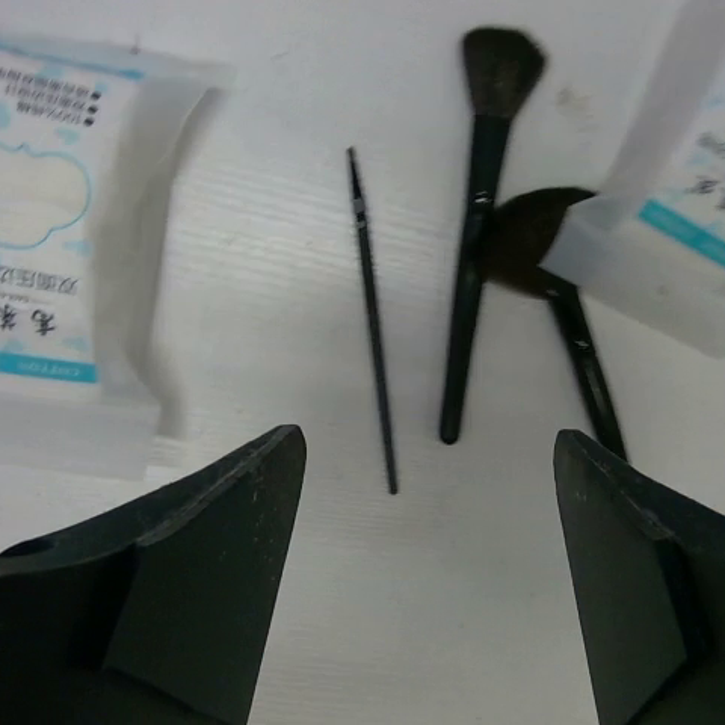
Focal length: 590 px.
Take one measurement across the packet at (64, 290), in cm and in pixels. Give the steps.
Physical size ≈ 18.0 cm
Edges: (42, 466), (96, 45)
Size in pixels = √((96 − 42)² + (466 − 45)²) = 424 px
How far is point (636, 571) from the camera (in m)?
0.088
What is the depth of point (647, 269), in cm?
26.8
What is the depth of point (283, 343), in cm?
27.0
